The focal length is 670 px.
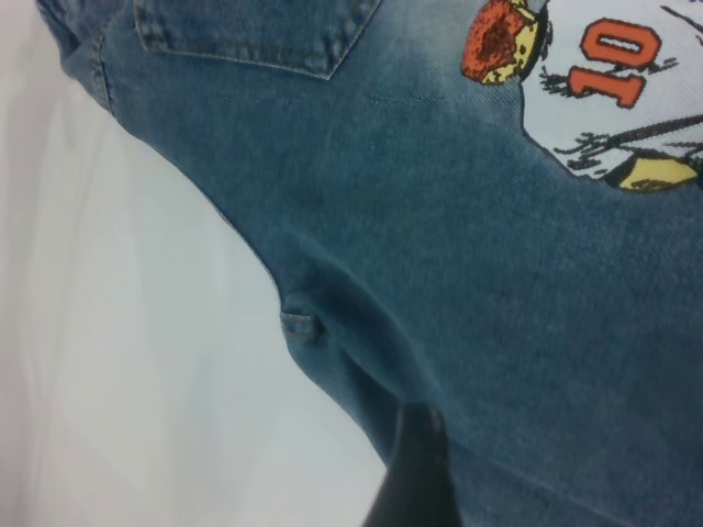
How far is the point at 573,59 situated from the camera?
17.6 cm

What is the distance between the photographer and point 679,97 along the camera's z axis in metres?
0.159

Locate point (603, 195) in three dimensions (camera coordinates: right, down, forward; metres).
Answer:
(0.067, -0.019, 0.176)

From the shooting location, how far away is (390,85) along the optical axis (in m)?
0.217

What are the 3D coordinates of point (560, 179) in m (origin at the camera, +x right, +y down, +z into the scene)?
(0.059, -0.025, 0.184)

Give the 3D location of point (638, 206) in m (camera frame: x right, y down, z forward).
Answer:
(0.074, -0.016, 0.171)

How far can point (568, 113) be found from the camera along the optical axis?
17.8 cm

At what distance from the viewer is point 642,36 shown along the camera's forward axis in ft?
0.538

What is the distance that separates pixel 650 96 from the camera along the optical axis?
163 millimetres

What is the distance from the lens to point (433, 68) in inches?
8.11

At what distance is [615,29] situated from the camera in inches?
6.62

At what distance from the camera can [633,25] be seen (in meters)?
0.165
